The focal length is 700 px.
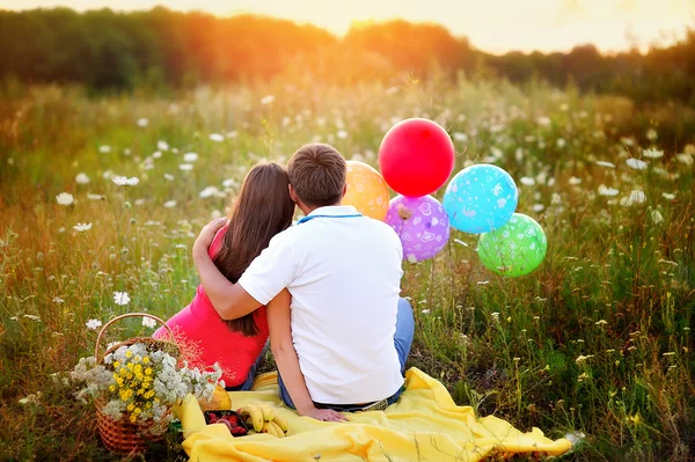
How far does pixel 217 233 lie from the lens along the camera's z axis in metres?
3.39

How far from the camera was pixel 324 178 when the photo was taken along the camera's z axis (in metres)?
2.99

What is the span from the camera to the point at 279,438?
2.98 m

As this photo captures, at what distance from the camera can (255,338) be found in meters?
3.45

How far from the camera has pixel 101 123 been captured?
936 centimetres

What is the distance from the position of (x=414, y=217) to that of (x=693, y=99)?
741cm

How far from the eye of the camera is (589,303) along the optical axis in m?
4.12

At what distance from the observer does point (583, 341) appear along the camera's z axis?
3.60 metres

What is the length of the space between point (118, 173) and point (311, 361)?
4.84m

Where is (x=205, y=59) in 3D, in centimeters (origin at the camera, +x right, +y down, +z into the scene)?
(-366, -442, 1797)

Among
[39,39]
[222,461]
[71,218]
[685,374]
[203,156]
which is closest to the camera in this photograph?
[222,461]

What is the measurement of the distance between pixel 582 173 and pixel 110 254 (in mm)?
4600

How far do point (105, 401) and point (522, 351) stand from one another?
2.16 meters

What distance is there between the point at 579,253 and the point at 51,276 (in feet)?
10.7

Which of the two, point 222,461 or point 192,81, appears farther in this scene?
point 192,81

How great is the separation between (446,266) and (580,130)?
4.26 m

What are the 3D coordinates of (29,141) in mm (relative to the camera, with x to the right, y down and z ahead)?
(-3541, -993, 7762)

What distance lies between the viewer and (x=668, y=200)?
192 inches

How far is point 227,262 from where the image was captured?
10.8ft

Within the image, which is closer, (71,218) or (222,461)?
(222,461)

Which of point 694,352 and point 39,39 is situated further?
point 39,39

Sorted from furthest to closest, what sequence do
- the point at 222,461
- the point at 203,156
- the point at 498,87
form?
1. the point at 498,87
2. the point at 203,156
3. the point at 222,461

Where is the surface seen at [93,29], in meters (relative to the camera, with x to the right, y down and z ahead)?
(-6.17, -4.89, 16.92)
